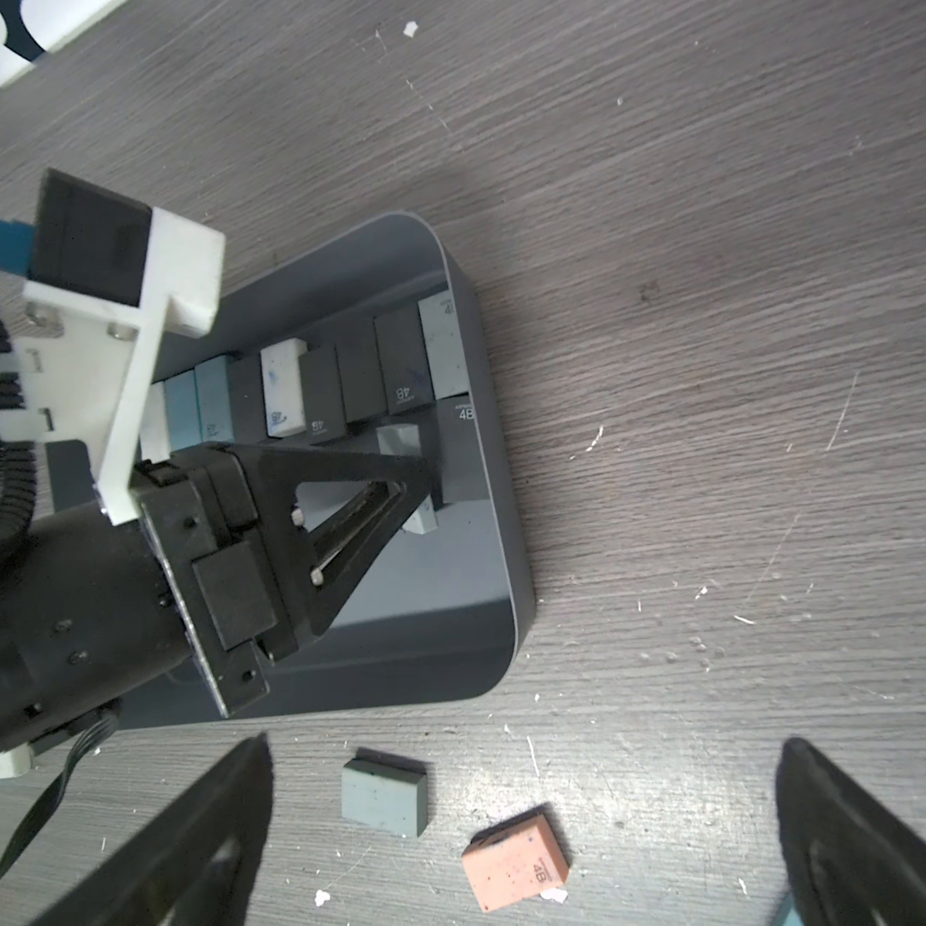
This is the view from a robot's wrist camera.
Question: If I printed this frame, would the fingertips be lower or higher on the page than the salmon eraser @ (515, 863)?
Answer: higher

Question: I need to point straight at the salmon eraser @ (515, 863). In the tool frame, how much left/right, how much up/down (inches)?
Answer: 0.4 left, 6.4 down

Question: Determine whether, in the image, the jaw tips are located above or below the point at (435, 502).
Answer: below

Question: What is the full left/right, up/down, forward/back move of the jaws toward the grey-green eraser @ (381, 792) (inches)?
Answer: 3.1 left, 6.4 down, 4.0 forward

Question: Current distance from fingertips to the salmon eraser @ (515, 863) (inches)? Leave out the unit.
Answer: 7.0

